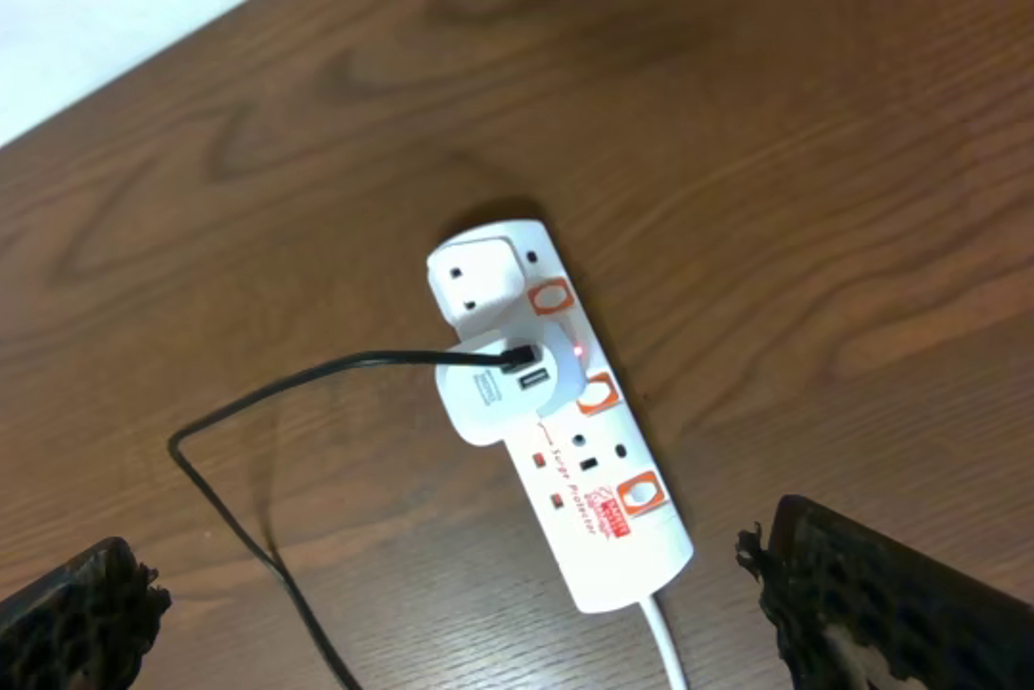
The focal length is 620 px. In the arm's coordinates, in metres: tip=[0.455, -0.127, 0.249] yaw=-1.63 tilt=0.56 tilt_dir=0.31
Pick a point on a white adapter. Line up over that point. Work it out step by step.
White adapter: pixel (561, 420)
Spot straight below the gripper: (534, 449)
Offset right in the image ≈ 0.014 m
Offset up in the image ≈ 0.015 m
Image right, in the arm's axes = (cos(yaw), sin(yaw)) = (cos(-1.63), sin(-1.63)) = (-0.059, -0.998)
Image up, in the arm's axes = (-sin(yaw), cos(yaw)) = (0.998, -0.059)
Move = offset right × image right + offset up × image up = 0.014 × (-0.059, -0.998) + 0.015 × (0.998, -0.059) = (0.014, -0.015) m
Target = tip + move = (0.455, -0.127) + (0.014, -0.015) = (0.469, -0.142) m
Distance to move = √(0.014² + (-0.015)²) = 0.021 m
Lined up before moving (within 0.02 m)? 0.021 ≥ 0.02, so no
